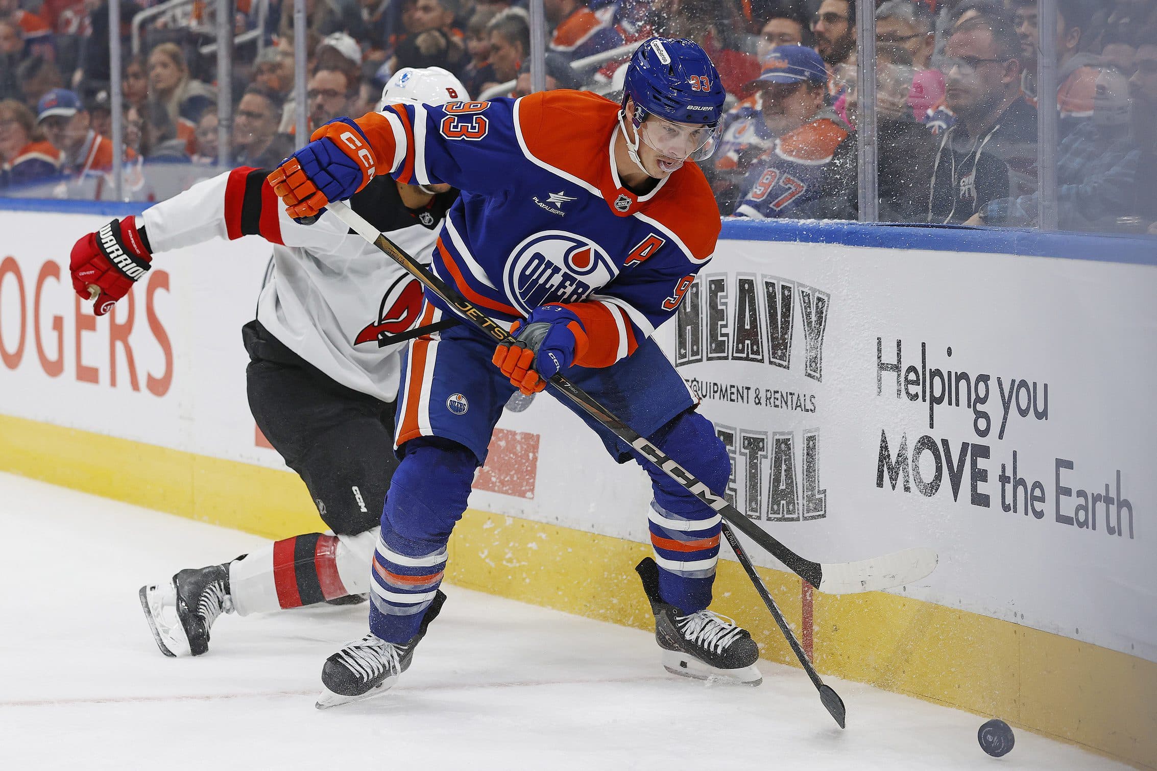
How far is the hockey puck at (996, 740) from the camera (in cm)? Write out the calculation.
Edge pixels: (996, 718), (996, 757)
Real size ≈ 6.3 cm
Size in pixels = 757 − 718 = 39 px
Focal length ≈ 2700 px
Depth = focal length × real size ÷ size in pixels = 2700 × 6.3 ÷ 39 = 436.2 cm
